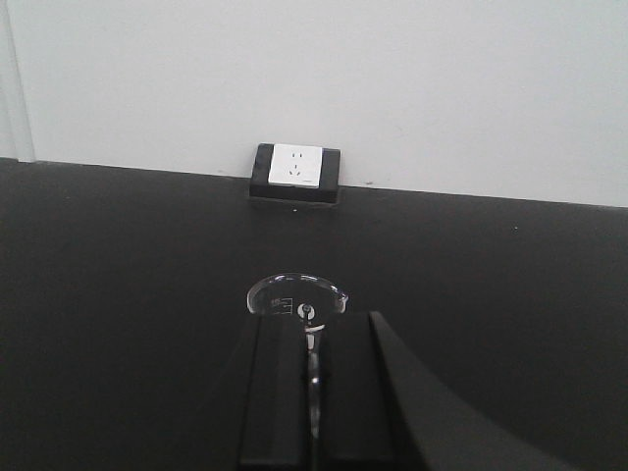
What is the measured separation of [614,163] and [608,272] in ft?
0.90

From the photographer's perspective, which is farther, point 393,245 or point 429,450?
point 393,245

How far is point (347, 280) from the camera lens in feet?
1.91

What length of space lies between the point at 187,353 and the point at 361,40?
55.0 cm

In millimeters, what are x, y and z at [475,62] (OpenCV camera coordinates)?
(254, -248, 766)

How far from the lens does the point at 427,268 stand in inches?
24.32

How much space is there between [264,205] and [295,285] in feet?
1.23

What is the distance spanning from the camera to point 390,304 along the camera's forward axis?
1.768 feet

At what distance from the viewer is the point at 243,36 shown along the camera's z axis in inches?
30.60

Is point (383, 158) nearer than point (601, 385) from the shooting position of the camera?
No

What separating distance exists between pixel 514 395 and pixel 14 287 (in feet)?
1.69

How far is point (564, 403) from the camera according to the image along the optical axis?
0.42 m

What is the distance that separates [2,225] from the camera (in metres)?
0.66

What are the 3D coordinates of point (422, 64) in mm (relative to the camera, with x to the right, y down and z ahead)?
(173, -247, 774)

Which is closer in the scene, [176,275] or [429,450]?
[429,450]

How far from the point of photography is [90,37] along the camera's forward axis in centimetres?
79.6

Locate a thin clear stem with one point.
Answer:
(312, 383)

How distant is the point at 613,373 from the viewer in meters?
0.46
